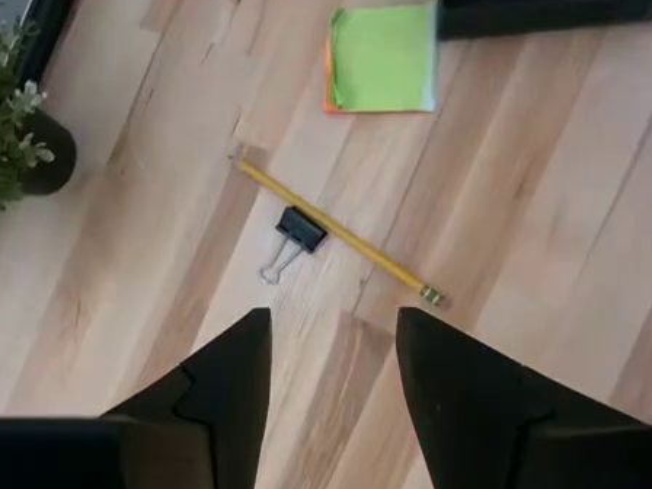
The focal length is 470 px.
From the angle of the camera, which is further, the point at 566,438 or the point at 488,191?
the point at 488,191

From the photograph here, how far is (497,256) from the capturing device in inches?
12.50

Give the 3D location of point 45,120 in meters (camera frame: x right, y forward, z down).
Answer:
(-0.222, 0.357, -0.099)

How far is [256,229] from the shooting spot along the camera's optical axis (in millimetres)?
347

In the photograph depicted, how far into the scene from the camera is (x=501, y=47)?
12.94 inches

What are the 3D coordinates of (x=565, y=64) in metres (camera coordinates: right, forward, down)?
(0.157, 0.321, -0.119)

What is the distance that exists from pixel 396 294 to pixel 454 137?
0.12 m

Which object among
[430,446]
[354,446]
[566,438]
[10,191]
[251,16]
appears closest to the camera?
[566,438]

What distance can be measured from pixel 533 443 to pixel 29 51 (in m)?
0.46

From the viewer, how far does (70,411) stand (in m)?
0.36

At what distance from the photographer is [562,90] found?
1.049 feet

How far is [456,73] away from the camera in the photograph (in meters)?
0.33

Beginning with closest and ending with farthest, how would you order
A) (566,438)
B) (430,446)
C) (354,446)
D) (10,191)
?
(566,438) < (430,446) < (10,191) < (354,446)

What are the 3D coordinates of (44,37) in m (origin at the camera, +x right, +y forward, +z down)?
(-0.239, 0.383, -0.176)

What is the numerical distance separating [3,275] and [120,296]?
0.377 feet

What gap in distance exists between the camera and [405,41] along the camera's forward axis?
0.34 m

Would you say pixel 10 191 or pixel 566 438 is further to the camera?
pixel 10 191

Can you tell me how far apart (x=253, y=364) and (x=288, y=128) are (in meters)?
0.29

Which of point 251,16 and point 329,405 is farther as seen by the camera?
point 251,16

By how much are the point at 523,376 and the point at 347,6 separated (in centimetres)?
34.0

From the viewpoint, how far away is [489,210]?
321 mm

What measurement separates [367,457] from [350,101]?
0.25m

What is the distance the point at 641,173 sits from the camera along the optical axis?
0.31m
